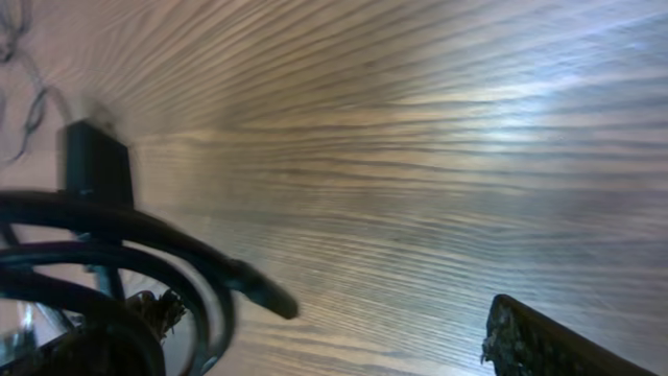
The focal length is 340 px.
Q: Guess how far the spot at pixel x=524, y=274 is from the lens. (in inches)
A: 7 inches.
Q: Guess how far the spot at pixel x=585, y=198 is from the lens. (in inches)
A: 6 inches.
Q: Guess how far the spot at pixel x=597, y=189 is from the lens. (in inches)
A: 6 inches.
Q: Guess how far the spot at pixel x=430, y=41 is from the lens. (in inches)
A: 7 inches.
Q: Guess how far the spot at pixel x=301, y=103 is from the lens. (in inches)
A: 9 inches.
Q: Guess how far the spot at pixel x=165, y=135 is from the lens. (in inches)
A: 13 inches.
